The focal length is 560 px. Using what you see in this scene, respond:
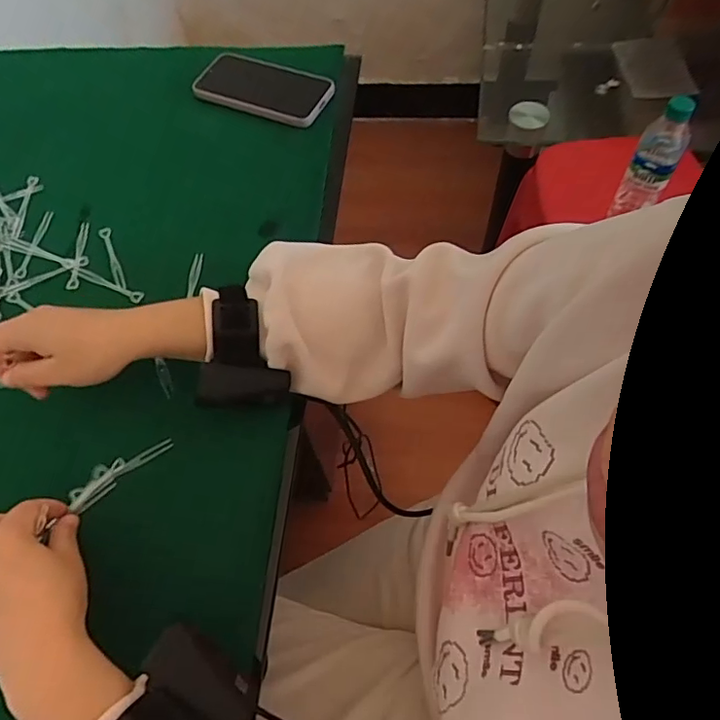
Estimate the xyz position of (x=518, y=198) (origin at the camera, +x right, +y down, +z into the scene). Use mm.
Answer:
(312, -320, 1102)

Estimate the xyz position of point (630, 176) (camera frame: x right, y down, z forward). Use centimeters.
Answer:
(38.6, -26.1, 79.4)

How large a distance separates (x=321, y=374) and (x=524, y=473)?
180 millimetres

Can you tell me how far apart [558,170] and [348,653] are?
0.900 m

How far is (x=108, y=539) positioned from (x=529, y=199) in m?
0.954

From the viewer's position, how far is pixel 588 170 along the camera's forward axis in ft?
3.409

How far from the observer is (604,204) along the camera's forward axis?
109.2cm

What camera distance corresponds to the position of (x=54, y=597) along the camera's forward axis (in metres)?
0.352

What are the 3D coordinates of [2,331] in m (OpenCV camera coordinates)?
(-0.264, -0.021, 0.412)

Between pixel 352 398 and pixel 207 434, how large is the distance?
139 mm

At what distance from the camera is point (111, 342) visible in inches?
16.61

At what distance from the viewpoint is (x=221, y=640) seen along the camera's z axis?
474mm

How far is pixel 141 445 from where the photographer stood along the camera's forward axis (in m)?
0.496

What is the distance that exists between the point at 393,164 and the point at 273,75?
0.832 metres

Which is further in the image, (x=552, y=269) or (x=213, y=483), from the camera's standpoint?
(x=213, y=483)

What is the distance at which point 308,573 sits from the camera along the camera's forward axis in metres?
0.612

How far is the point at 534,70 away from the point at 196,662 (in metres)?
1.581

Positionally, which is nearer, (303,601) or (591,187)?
(303,601)

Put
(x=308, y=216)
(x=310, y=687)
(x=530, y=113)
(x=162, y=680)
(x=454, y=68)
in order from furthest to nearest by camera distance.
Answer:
(x=454, y=68) → (x=530, y=113) → (x=308, y=216) → (x=310, y=687) → (x=162, y=680)

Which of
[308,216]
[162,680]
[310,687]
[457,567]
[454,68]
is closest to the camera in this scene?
[162,680]

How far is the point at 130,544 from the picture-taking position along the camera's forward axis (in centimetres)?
47.9

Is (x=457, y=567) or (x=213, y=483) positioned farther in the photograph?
(x=213, y=483)

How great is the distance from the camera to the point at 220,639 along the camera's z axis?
0.475m
